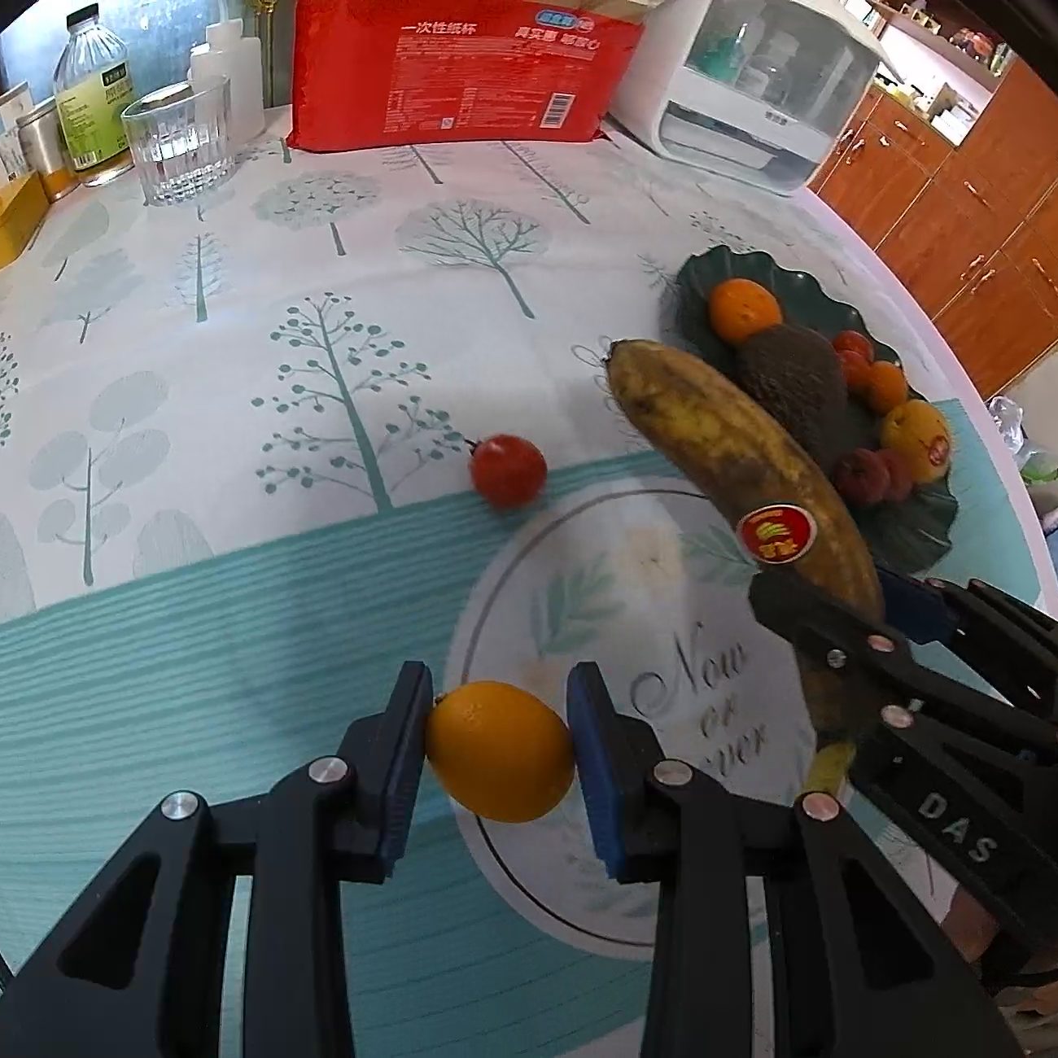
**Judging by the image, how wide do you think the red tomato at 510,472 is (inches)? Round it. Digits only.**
1

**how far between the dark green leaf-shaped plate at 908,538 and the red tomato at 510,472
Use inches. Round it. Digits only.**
10

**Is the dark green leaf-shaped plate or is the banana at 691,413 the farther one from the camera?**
dark green leaf-shaped plate

